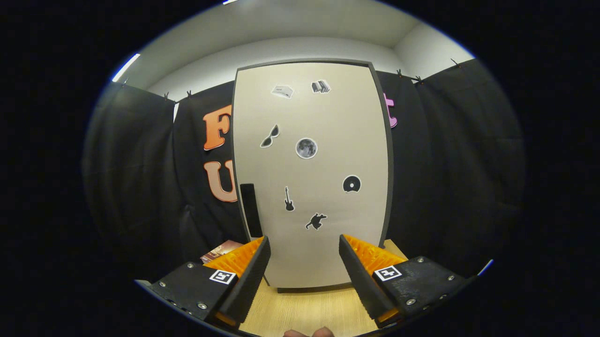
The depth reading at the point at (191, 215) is 82.2 cm.
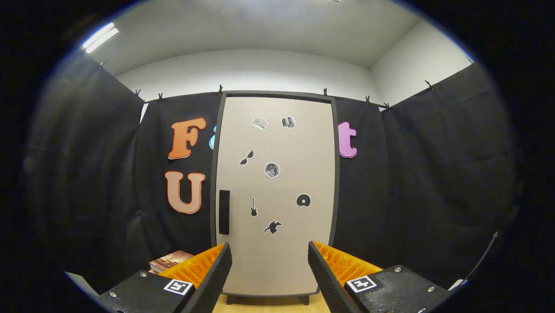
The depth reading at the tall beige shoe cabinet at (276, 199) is 45.0 cm.
